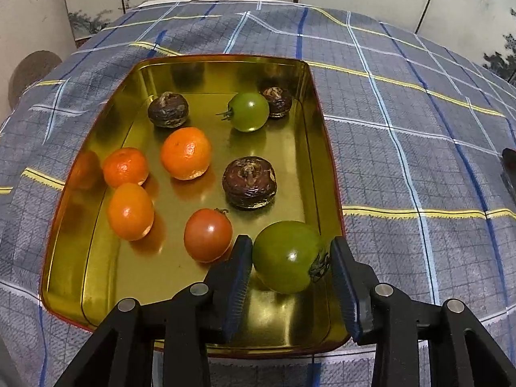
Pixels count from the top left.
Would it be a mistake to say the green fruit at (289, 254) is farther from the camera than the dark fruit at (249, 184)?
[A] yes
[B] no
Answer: A
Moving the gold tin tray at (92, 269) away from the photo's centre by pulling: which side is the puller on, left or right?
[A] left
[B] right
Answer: A
